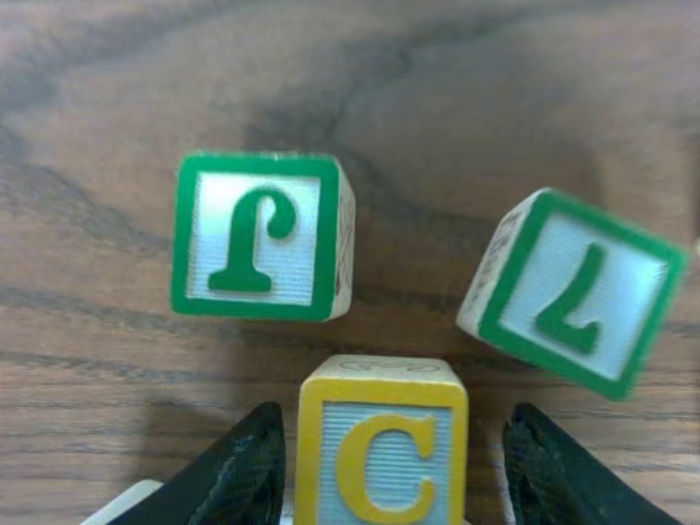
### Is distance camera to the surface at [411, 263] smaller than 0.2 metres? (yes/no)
Yes

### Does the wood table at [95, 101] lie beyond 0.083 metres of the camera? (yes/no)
Yes

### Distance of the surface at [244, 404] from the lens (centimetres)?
11.6 centimetres

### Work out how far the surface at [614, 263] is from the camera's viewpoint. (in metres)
0.080 metres

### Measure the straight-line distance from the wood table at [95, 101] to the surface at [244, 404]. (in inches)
3.4 inches

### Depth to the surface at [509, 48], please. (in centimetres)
11.5 centimetres

